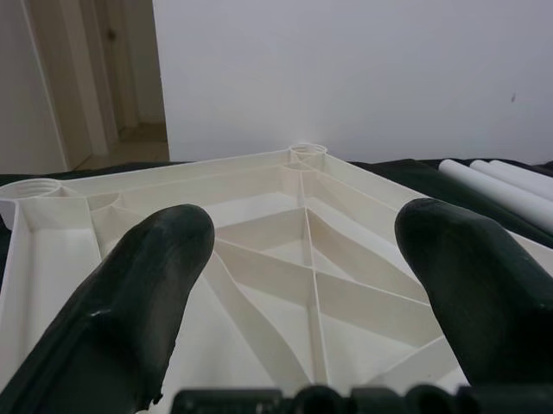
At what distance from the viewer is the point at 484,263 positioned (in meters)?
0.067

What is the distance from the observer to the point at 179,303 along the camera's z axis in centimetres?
7.9

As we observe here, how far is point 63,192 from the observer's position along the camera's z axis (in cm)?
34.5

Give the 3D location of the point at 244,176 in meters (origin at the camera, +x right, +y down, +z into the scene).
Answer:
(-0.046, -0.038, 0.452)

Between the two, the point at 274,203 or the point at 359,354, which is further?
the point at 274,203

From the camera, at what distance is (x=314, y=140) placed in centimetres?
58.2

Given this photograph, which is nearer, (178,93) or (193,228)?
(193,228)

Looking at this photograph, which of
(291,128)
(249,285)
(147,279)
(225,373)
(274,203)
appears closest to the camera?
(147,279)

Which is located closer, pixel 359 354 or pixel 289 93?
pixel 359 354

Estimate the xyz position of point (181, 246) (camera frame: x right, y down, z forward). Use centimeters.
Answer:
(-2.2, 0.9, 7.9)

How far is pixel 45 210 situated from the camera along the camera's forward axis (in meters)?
0.317

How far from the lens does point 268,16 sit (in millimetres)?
493

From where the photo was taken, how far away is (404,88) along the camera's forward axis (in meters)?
0.584

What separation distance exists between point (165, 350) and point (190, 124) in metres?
0.495

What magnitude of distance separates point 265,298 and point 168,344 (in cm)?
17.9

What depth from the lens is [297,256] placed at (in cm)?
30.8

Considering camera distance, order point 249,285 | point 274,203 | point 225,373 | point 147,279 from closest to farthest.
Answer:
point 147,279 < point 225,373 < point 249,285 < point 274,203

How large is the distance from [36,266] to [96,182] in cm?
11.5

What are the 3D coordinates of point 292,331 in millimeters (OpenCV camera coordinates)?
(8, 79, 221)

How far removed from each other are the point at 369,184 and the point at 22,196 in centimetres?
35.2

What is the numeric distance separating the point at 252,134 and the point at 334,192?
195 millimetres

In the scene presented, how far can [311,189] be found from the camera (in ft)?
1.471

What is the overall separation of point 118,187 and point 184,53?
224mm
